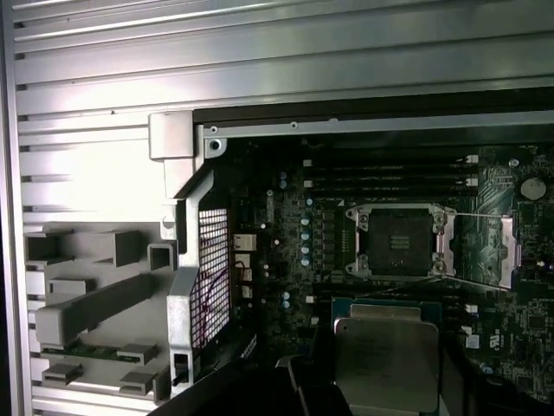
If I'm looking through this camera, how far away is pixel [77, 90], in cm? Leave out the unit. 41.7
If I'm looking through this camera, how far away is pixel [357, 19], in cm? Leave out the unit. 34.0
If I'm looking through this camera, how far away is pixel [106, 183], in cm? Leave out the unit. 41.6
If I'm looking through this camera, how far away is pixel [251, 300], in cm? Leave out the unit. 35.6
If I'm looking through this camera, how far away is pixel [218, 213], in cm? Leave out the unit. 29.2
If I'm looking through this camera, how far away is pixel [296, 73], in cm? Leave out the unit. 35.5
